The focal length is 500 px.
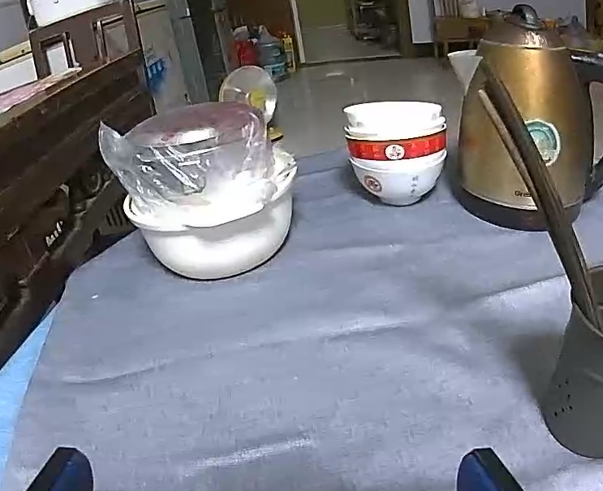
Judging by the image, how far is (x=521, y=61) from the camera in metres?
0.447

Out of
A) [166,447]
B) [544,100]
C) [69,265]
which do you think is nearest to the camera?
[166,447]

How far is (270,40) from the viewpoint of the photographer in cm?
401.7

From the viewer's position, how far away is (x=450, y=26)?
4.029 m

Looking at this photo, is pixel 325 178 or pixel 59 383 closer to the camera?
pixel 59 383

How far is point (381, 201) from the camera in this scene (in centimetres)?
59.3

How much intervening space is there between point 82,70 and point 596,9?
5054 mm

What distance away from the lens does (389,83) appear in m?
3.618

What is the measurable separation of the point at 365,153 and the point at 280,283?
7.04 inches

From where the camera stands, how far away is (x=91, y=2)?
155.3cm

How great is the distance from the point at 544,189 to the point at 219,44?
3446 millimetres

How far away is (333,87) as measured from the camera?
371.0cm

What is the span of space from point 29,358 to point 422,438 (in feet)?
1.212

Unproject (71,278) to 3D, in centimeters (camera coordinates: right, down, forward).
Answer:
(-27.0, 3.3, 54.3)

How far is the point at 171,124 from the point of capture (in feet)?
1.518

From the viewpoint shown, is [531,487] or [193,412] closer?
[531,487]

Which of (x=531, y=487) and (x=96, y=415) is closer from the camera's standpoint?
(x=531, y=487)

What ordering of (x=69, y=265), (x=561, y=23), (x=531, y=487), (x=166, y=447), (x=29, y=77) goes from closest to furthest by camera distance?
(x=531, y=487) < (x=166, y=447) < (x=69, y=265) < (x=29, y=77) < (x=561, y=23)

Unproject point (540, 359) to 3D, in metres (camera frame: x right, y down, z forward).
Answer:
(0.188, 0.083, 0.349)

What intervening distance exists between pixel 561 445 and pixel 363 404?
0.144m

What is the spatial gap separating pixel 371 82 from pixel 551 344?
362.0 cm

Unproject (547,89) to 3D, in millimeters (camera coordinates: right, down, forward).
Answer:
(249, -166, 447)

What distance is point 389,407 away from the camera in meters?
0.334
